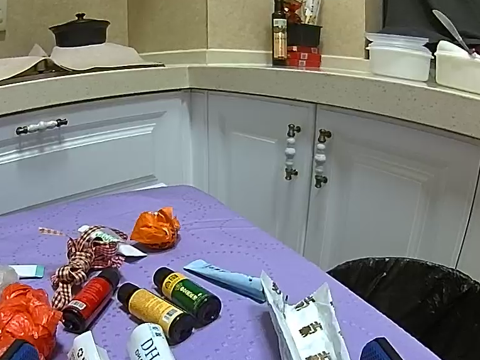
Which direction, right or left, gets the light blue tube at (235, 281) over to the orange plastic wrapper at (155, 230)?
Left
With fingers that open to 90 mm, is the orange plastic wrapper narrow enough for the gripper to close around it?
Yes
